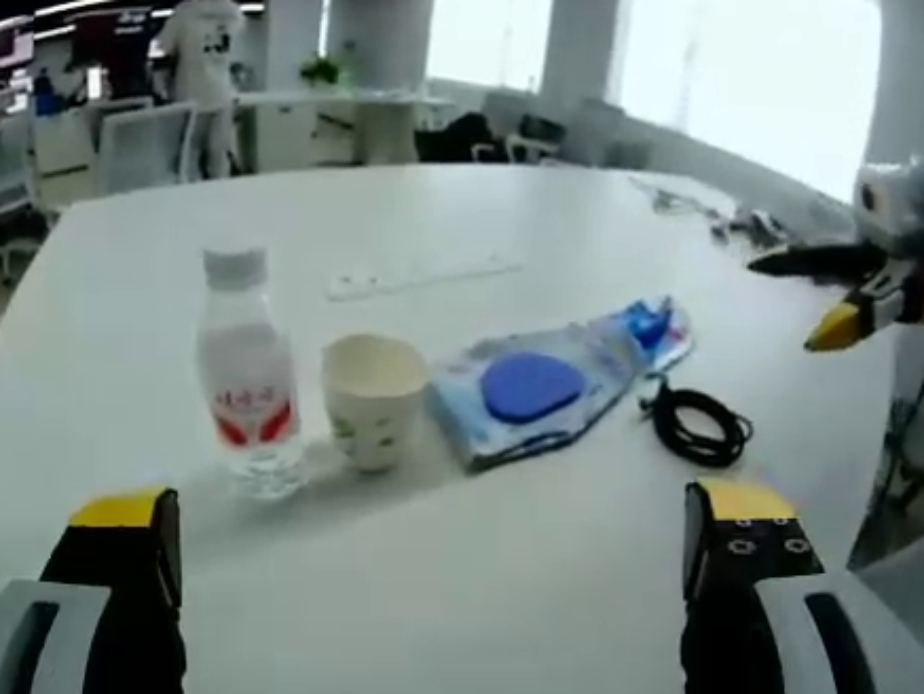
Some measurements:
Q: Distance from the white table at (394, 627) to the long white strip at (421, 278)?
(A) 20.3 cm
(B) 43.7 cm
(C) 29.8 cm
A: (B)
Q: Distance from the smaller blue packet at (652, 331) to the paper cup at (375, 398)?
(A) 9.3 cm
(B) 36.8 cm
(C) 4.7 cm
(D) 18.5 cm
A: (B)
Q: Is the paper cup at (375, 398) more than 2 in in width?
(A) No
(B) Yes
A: (B)
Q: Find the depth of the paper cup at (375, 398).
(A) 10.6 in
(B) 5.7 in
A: (A)
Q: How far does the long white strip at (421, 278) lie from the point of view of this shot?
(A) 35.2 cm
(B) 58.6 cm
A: (B)
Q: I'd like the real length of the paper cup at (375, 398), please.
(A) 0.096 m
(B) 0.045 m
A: (A)
